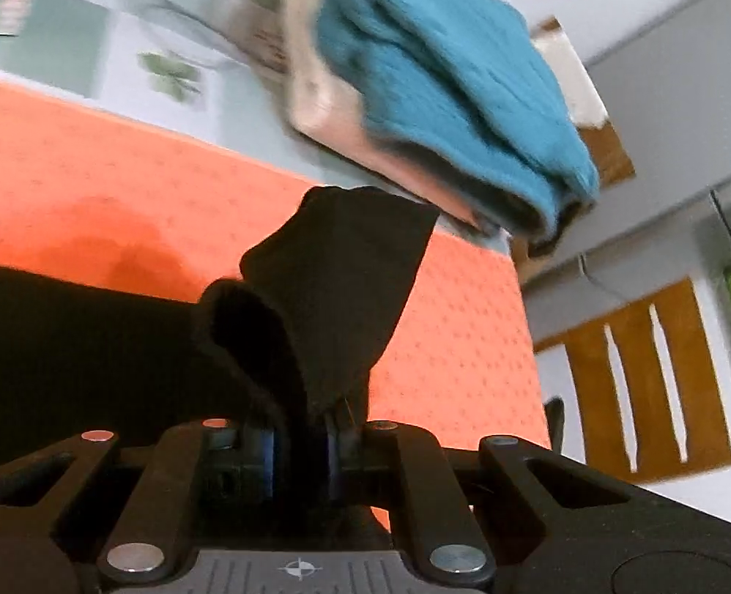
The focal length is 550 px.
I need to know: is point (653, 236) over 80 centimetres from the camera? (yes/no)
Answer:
yes
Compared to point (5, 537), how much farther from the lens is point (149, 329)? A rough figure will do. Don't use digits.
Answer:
twenty-two centimetres
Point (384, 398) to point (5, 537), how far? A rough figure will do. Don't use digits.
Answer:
thirty-seven centimetres
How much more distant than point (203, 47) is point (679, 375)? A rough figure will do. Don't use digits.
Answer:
sixty-three centimetres
